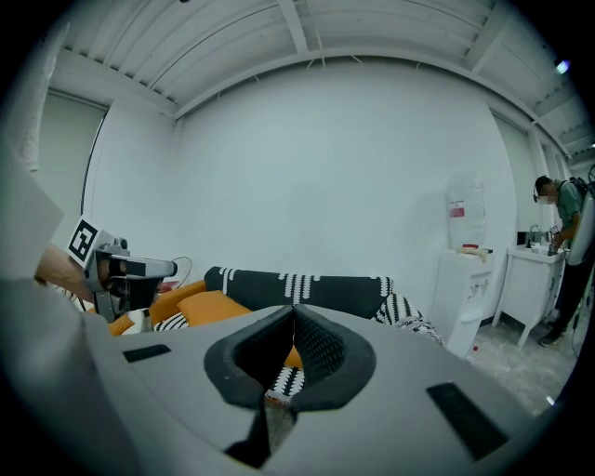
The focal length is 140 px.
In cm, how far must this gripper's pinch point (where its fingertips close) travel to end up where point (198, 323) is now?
86.6

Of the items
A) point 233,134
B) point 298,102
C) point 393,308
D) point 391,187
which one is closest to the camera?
point 393,308

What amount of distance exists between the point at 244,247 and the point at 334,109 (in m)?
1.429

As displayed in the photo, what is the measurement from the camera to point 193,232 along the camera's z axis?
4.455 ft

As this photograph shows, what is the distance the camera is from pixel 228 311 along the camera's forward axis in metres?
0.760

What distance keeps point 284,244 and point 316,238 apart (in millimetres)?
249

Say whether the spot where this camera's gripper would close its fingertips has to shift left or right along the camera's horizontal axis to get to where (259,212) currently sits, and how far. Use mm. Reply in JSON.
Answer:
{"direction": "left", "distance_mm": 283}

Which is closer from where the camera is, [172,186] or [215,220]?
[215,220]

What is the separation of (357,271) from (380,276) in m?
0.171

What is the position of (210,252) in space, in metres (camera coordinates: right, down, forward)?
(-0.843, 0.187, 1.283)

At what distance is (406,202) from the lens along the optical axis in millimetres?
837

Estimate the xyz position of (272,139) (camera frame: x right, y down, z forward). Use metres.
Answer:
(-0.194, -0.820, 1.095)

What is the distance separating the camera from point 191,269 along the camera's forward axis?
4.441 ft

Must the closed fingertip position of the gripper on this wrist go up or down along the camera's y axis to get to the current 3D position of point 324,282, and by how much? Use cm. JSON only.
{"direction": "down", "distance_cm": 28.8}

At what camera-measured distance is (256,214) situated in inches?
45.07

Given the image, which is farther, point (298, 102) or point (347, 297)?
point (298, 102)

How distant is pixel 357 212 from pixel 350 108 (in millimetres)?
906

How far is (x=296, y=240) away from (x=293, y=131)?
916mm

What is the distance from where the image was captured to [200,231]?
4.352 ft

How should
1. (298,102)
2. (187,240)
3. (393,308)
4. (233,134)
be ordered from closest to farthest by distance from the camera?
(393,308) < (298,102) < (233,134) < (187,240)

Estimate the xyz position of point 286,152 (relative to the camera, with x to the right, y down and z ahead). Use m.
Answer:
(-0.067, -0.662, 1.063)

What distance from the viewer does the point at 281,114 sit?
106.9 centimetres

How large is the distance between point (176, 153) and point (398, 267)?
9.274ft

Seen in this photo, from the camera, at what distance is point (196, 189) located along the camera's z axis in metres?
1.348

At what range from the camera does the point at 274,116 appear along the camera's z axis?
3.565 feet

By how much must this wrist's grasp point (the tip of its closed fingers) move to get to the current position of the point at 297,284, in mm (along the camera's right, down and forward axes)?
(28, 311, 883)

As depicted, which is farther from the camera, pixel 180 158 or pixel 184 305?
pixel 180 158
